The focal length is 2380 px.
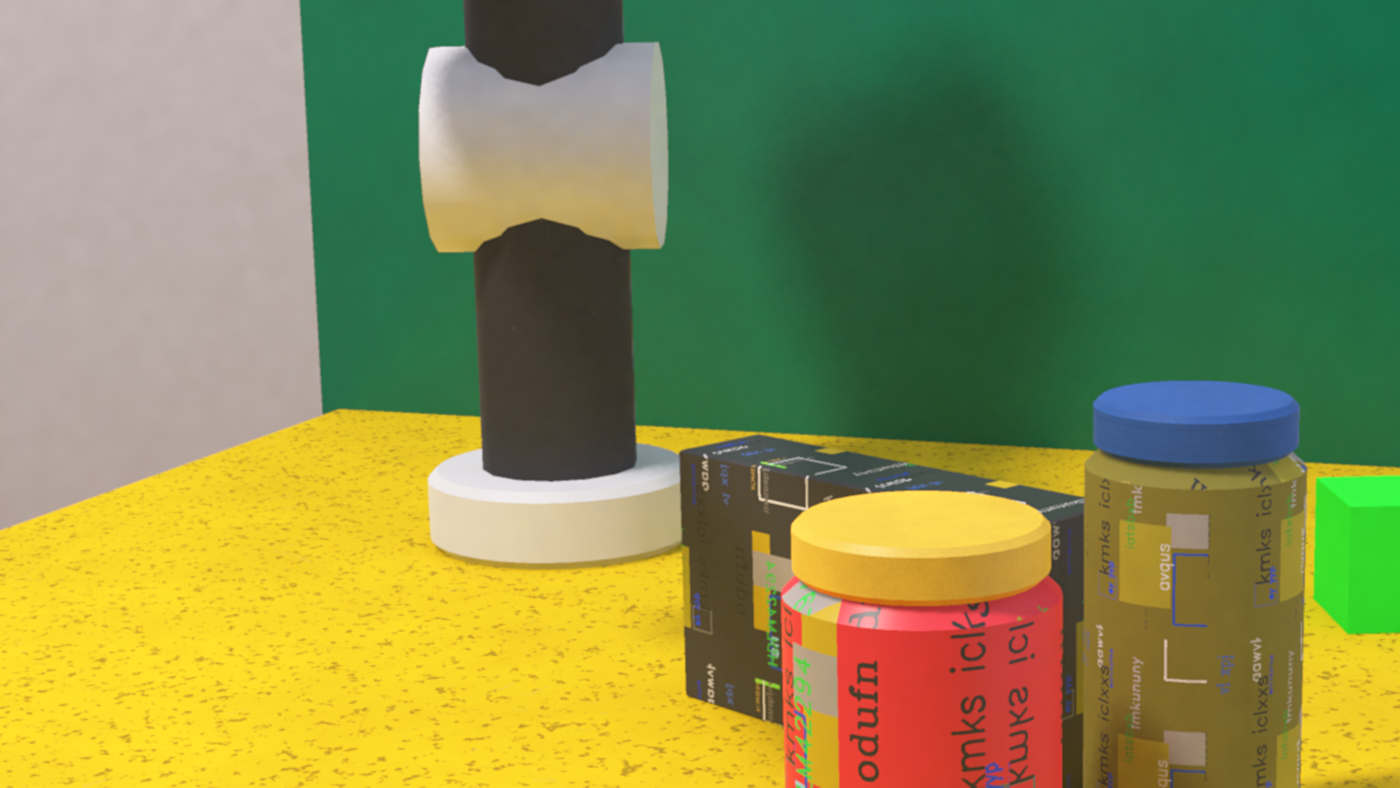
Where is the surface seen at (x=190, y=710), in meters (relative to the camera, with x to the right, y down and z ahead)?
(-0.186, 0.115, 0.867)

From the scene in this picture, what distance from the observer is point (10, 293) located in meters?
2.973

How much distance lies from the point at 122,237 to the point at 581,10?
2052 mm

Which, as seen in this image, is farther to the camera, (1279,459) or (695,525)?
(695,525)

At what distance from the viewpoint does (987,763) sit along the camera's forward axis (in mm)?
603

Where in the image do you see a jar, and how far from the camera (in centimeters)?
(1194, 588), 66.3 centimeters

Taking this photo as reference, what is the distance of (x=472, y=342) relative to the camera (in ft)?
4.594

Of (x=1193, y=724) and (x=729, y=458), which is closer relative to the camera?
(x=1193, y=724)

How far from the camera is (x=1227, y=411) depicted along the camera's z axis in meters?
0.663

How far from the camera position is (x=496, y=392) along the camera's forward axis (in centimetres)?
107.2

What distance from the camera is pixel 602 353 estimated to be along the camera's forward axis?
1.066 meters

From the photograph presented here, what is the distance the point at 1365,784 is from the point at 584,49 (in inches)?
18.63

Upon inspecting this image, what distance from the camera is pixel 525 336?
3.472 ft

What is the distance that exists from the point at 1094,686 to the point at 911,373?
617 mm

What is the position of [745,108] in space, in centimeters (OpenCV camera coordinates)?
(2.5, -15.7, 130.9)

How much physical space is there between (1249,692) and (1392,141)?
0.586 meters

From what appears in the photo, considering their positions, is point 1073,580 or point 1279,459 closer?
point 1279,459

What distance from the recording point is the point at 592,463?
1.071m
